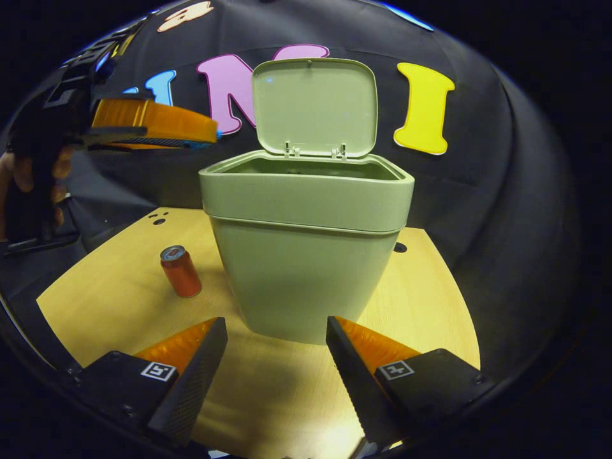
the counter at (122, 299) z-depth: 12 inches
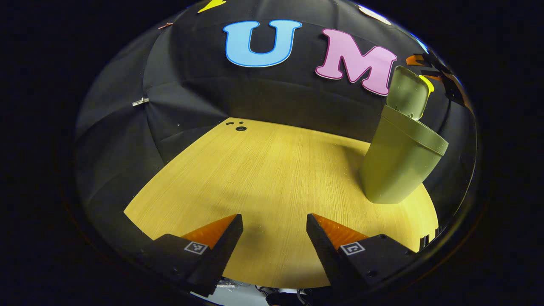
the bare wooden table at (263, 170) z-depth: 16 inches
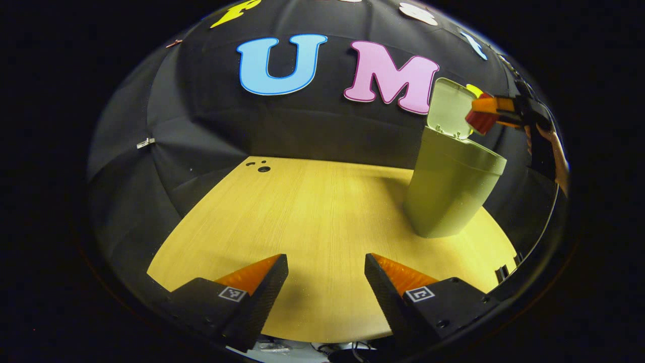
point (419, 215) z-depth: 14 inches
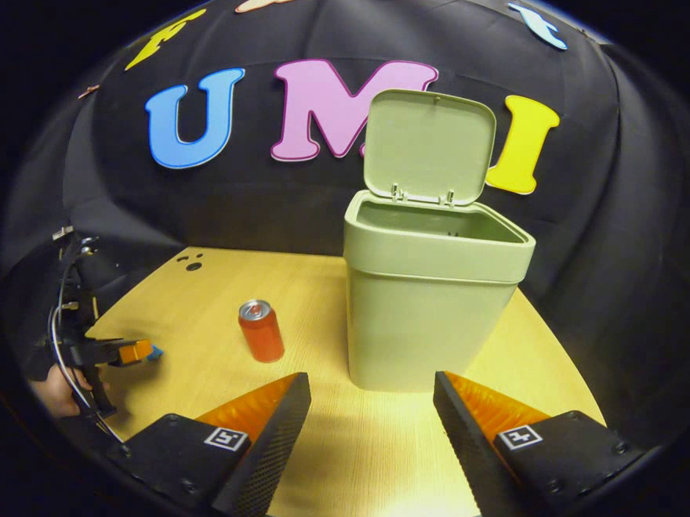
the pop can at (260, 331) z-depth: 14 inches
